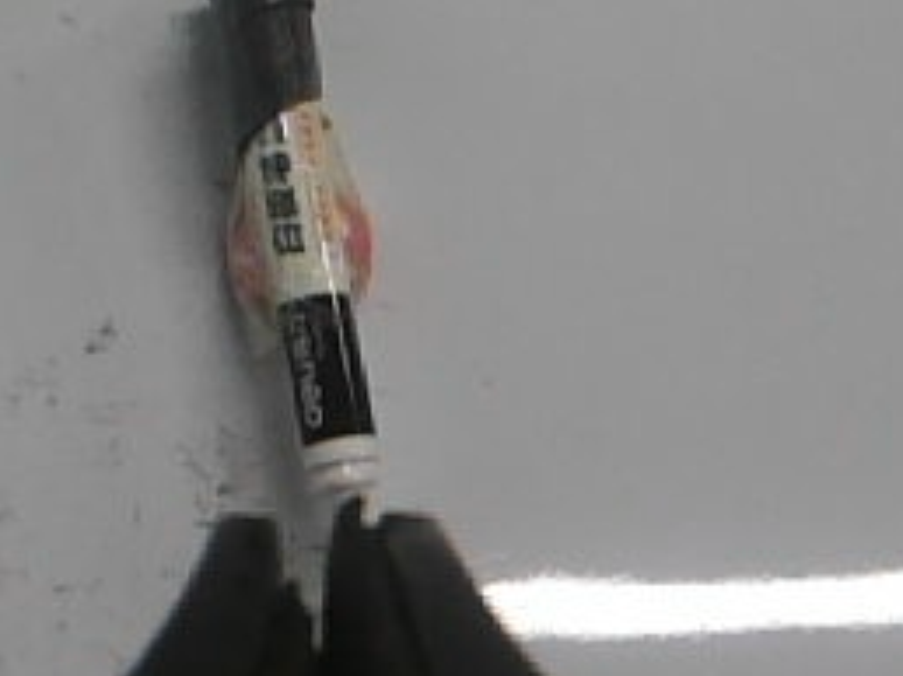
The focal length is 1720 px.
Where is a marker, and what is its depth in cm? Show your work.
Location: (299, 239)
Opposite edges: (231, 211), (360, 200)
Size in pixels = √((360 − 231)² + (211 − 200)²) = 129 px
True size ≈ 2.6 cm
Distance from the camera = focal length × true size ÷ size in pixels = 1720 × 2.6 ÷ 129 = 34.7 cm
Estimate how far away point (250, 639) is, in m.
0.092
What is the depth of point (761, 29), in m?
0.375
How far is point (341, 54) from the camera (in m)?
0.374
